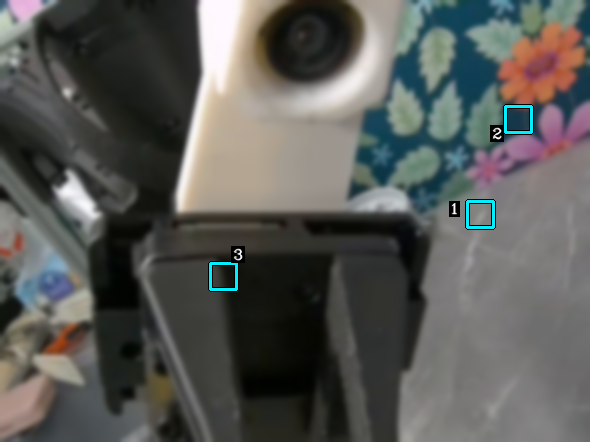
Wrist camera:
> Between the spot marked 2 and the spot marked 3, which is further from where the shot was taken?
spot marked 2
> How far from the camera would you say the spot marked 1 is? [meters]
0.68
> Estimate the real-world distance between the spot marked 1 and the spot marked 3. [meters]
0.59
